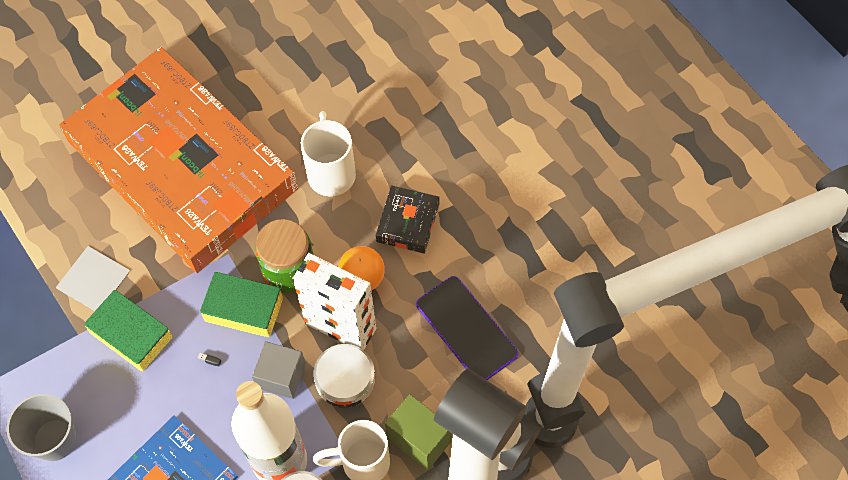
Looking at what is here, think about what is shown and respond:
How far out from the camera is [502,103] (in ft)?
6.398

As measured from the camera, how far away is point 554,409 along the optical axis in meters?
1.602

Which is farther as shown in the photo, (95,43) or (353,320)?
(95,43)

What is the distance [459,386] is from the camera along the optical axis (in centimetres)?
132.4

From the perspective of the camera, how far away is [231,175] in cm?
184.1

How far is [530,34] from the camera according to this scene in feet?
6.574

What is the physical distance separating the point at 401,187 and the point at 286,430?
495 millimetres

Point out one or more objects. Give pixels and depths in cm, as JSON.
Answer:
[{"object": "bottle", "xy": [267, 433], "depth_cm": 151.1}]

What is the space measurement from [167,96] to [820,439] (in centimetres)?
107.8

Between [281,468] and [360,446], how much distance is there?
0.464 feet

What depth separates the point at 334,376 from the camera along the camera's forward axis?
1.729 metres

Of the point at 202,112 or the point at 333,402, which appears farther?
the point at 202,112

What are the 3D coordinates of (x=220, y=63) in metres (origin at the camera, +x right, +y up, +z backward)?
(-0.326, 0.282, -1.989)

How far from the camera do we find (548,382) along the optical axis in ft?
5.088

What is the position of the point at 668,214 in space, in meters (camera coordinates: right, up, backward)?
(0.367, 0.038, -1.865)

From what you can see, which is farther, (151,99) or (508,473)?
(151,99)

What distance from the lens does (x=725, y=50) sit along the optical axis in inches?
116.11

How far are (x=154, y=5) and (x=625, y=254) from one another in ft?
2.844
